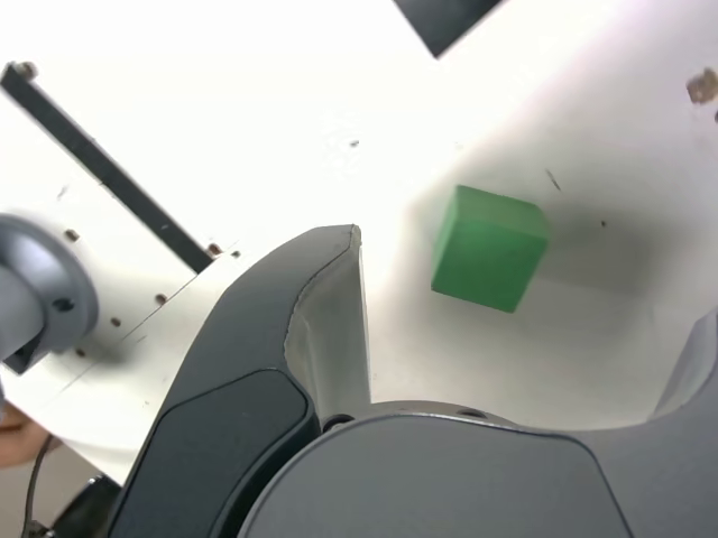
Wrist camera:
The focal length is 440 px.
Who's farther from the camera here, the point at (210, 70) or the green cube seen at (490, 247)?
=> The point at (210, 70) is further.
Who's farther from the camera here, the point at (456, 489) or the point at (572, 374)?
=> The point at (572, 374) is further.
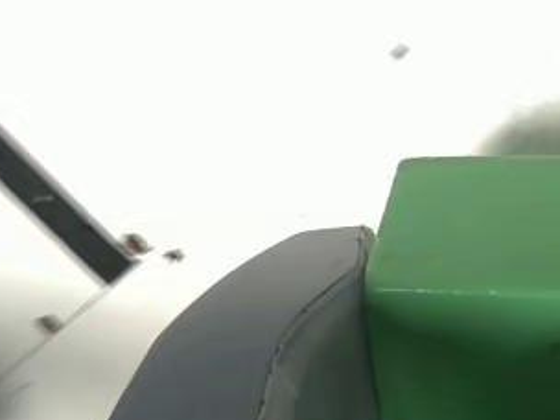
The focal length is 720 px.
Who's farther from the camera here, the small solid green cube seen at (503, 310) or the point at (46, 317)?
=> The point at (46, 317) is further.
Who's farther from the camera here, the point at (137, 157) or the point at (483, 102)?
=> The point at (137, 157) is further.
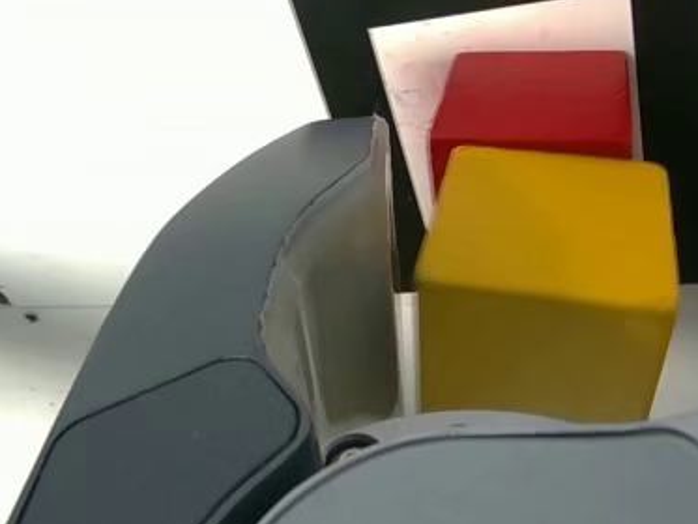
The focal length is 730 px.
Who's farther from the camera here, the yellow cube seen at (549, 287) or the point at (558, 83)?
=> The point at (558, 83) is further.
Who's farther from the camera here, the red cube seen at (530, 98) or the point at (73, 408)?
=> The red cube seen at (530, 98) is further.
